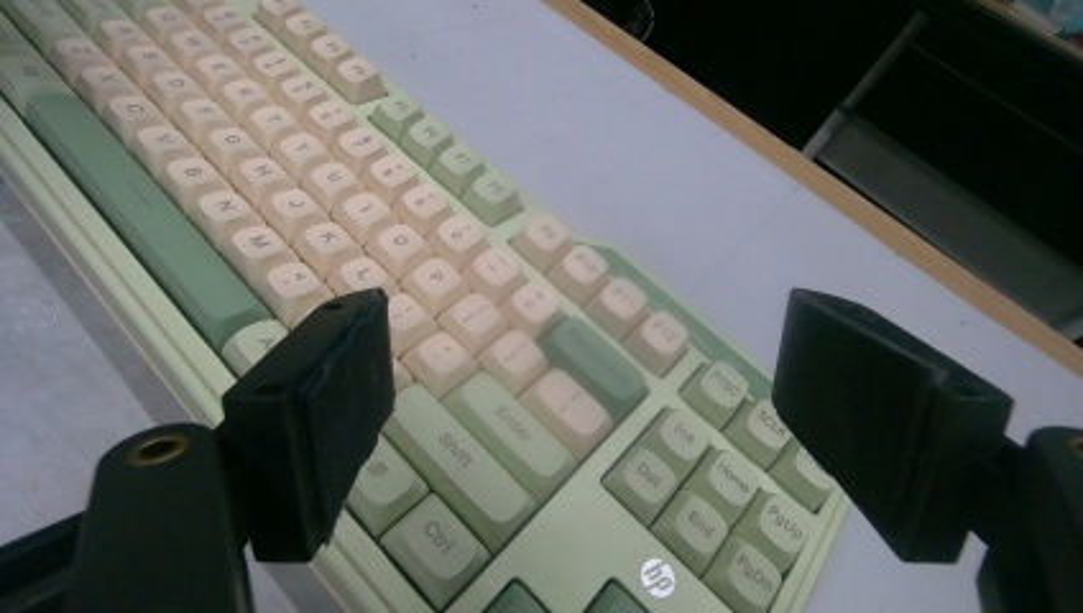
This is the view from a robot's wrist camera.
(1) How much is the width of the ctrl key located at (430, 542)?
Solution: around 0.020 m
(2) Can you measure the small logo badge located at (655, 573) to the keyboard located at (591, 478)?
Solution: around 0.031 m
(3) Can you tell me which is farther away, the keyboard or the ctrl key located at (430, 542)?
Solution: the keyboard
